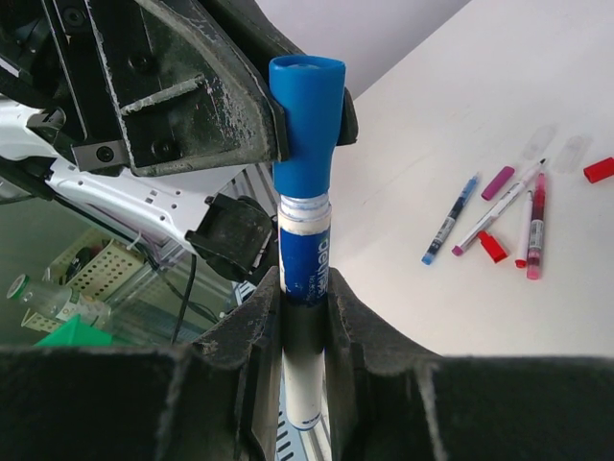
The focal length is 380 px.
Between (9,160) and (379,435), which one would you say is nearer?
(379,435)

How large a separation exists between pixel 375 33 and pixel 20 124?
57.1cm

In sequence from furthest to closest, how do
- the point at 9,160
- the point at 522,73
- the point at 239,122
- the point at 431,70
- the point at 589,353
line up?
the point at 431,70, the point at 522,73, the point at 9,160, the point at 589,353, the point at 239,122

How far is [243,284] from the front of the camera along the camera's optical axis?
0.56 metres

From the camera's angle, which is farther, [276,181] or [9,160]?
[9,160]

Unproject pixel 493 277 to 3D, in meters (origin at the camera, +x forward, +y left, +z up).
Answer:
(0.356, -0.175, -0.045)

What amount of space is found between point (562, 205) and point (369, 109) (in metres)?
0.35

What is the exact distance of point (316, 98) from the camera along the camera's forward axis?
0.08 meters

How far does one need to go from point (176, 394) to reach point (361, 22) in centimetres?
72.8

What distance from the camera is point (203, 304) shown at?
0.68m

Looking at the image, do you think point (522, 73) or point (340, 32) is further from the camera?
point (340, 32)

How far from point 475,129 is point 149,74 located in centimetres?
43.8

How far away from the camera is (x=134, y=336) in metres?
0.79

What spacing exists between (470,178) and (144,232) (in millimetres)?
613

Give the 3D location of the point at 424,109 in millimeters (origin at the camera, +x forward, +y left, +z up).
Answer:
(541, -166, 174)

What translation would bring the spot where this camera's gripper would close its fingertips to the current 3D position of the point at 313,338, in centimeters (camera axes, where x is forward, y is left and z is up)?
(-2.3, -0.3, -2.0)

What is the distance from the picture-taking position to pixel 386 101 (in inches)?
23.76

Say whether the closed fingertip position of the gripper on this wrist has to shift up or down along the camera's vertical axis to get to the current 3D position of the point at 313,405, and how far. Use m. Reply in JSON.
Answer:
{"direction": "down", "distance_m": 0.054}

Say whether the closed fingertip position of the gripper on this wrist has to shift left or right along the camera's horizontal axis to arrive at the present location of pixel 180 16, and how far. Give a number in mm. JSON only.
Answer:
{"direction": "left", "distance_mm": 32}

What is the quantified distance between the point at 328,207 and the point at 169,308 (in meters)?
0.83

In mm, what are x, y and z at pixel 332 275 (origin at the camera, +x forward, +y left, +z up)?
(133, -8, -16)

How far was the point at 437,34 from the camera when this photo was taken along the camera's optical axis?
622 millimetres

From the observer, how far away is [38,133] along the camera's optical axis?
26.1 centimetres

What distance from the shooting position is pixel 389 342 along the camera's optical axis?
0.255 feet

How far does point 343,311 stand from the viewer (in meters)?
0.10

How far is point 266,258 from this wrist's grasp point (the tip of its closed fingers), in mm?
317

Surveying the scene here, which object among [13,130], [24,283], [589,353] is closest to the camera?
[589,353]
